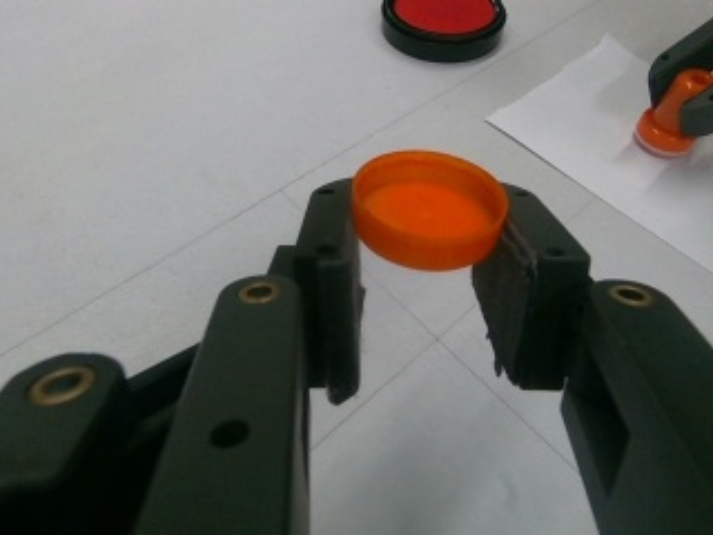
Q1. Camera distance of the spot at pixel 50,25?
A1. Roughly 27.8 cm from the viewpoint.

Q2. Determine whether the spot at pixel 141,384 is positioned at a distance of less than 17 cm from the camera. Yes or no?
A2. yes

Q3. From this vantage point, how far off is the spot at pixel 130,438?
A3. The depth is 6.5 cm.

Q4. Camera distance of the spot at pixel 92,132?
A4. About 22.8 cm from the camera.

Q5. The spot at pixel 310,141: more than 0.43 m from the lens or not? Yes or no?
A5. no

